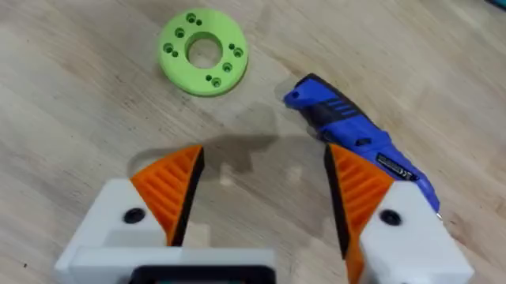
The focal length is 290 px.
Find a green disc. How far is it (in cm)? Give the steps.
Position in the image: (199, 24)
Edges: (159, 52), (247, 52)
Size in pixels = 247 - 159 = 88 px
True size ≈ 8.7 cm
Distance from the camera = focal length · true size / size in pixels = 290 · 8.7 / 88 = 28.7 cm
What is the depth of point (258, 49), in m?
0.318
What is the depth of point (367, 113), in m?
0.333
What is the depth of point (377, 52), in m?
0.336
